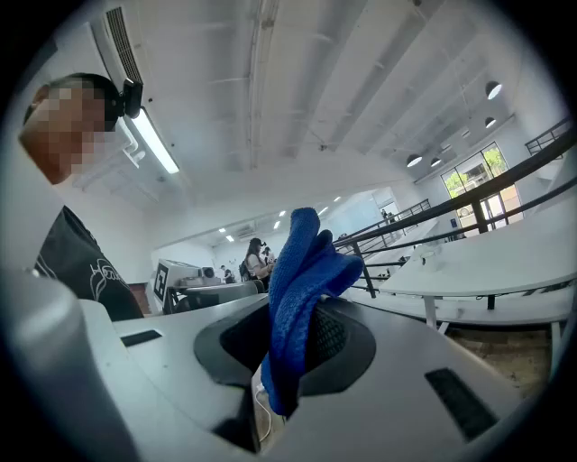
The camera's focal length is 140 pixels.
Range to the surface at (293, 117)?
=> 2.39 meters
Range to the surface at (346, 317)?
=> 0.07 meters
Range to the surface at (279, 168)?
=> 3.54 meters
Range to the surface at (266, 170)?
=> 3.44 meters
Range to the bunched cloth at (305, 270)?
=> 0.10 meters
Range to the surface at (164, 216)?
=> 2.68 meters
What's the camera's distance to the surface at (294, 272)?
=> 0.09 meters
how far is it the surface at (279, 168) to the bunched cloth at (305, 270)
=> 3.86 meters
